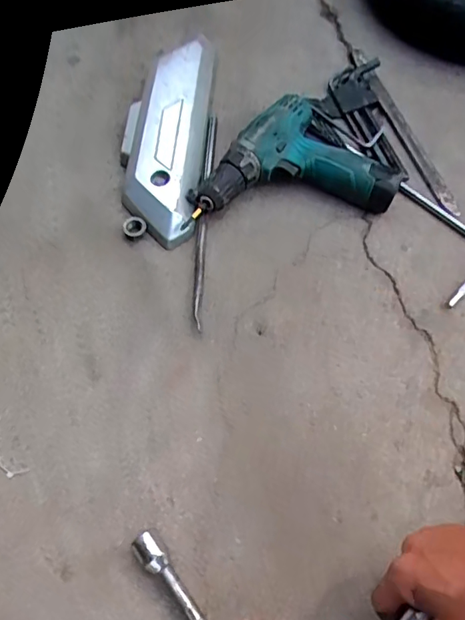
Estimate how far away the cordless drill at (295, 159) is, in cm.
61.3
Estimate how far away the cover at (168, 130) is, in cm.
63.3
